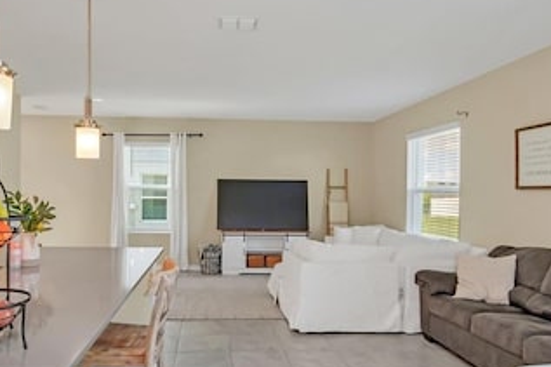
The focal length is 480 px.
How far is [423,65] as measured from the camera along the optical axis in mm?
4786

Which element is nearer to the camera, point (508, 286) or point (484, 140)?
point (508, 286)

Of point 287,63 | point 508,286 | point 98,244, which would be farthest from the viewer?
point 98,244

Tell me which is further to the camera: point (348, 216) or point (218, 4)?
point (348, 216)

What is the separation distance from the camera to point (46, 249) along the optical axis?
124 inches

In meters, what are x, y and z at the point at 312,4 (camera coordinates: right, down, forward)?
(0.22, -1.17, 3.23)

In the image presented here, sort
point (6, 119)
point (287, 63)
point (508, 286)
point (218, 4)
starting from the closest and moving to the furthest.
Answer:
point (6, 119), point (218, 4), point (508, 286), point (287, 63)

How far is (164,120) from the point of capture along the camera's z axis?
26.1 feet

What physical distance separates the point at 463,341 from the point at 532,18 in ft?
7.76

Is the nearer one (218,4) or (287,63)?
(218,4)

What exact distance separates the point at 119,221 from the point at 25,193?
1723mm

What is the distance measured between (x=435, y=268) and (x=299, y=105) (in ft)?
10.4

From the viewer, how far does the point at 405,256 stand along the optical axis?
454cm

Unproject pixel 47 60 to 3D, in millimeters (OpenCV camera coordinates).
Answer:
(-2173, -1168, 4453)

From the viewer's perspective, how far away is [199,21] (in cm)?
351

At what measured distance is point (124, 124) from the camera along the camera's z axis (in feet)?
25.6

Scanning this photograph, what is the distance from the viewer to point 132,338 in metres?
2.19

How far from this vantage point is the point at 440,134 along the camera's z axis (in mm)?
6273

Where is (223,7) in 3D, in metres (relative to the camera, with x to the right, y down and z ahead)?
(-0.36, -1.17, 3.27)

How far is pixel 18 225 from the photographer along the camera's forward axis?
7.10ft

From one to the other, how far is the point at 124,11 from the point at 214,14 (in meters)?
0.62

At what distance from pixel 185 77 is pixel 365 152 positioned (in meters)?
4.21

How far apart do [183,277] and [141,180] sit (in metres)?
1.87
